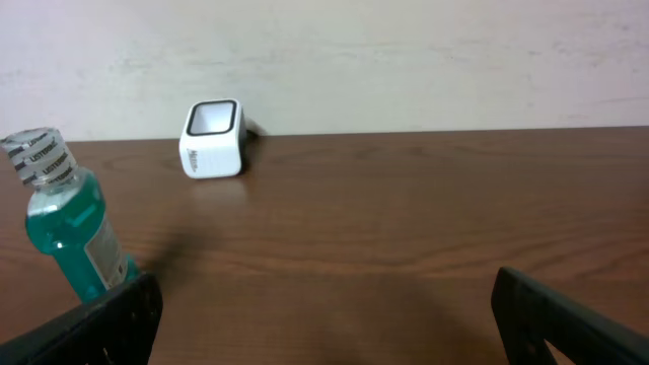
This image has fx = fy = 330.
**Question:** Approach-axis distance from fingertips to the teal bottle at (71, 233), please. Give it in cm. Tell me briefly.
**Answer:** Something like 14 centimeters.

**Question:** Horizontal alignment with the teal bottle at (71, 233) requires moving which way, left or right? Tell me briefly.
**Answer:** Left, judging by the image.

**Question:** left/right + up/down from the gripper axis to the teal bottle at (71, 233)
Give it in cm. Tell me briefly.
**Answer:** Move the gripper 19 centimeters left and 7 centimeters down.

